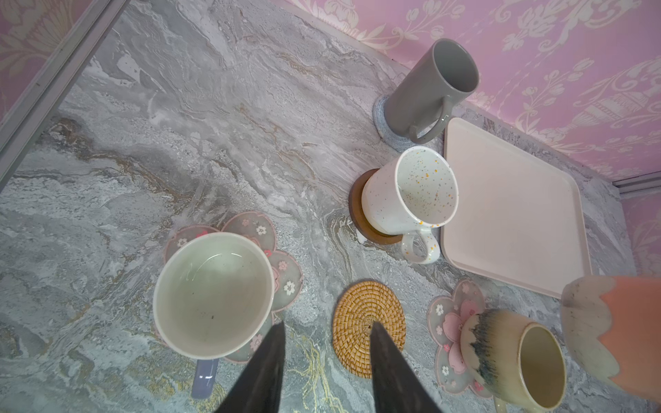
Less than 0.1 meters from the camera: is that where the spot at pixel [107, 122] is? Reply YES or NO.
NO
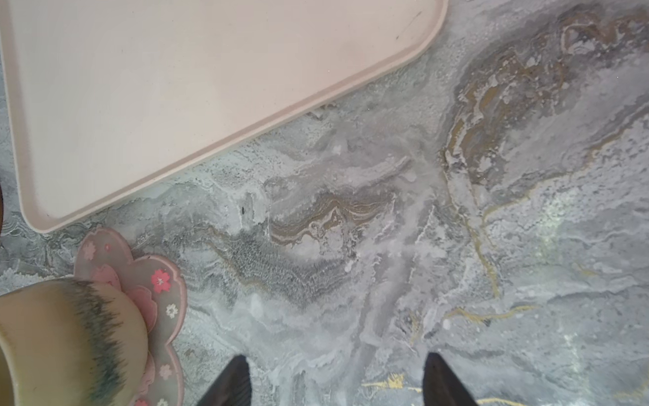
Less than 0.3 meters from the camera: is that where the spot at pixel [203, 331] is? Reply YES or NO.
YES
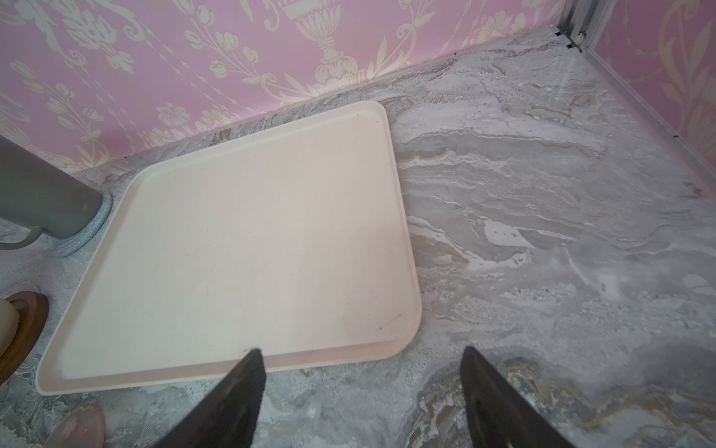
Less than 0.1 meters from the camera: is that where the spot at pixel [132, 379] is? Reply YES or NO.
NO
